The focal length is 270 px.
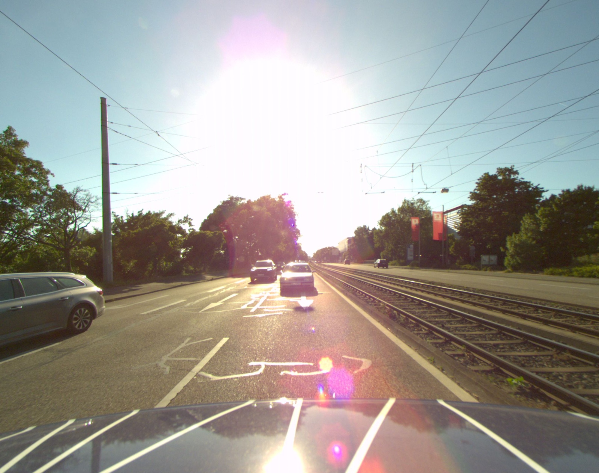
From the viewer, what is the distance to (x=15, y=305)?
4874 mm

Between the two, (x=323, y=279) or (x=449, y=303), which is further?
(x=323, y=279)

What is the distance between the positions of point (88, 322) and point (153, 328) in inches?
55.2

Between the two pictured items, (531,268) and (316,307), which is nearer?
(316,307)

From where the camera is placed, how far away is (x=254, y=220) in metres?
55.2

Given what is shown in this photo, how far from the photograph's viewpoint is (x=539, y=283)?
1781 cm

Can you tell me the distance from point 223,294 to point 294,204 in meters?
63.7

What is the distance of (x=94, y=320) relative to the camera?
656 cm

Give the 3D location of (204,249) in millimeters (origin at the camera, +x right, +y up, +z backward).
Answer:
(-10914, -1582, -31390)

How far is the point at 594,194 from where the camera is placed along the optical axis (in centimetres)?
2650

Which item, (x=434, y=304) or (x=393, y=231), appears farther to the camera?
(x=393, y=231)

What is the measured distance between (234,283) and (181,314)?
37.6 ft

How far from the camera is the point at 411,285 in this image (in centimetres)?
1724

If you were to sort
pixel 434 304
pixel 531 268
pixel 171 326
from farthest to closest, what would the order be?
pixel 531 268
pixel 434 304
pixel 171 326

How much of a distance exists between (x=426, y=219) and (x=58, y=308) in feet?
201

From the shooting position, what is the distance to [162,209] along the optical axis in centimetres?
4843

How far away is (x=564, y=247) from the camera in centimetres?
2682

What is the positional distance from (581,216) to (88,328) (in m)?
38.0

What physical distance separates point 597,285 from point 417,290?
12.6 m

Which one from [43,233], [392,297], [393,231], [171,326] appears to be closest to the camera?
[171,326]

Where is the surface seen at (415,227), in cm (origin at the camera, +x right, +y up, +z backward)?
(2174, 159, -5184)

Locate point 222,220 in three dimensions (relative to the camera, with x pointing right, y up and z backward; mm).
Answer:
(-17033, 3393, -60732)

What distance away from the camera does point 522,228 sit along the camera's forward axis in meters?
30.2
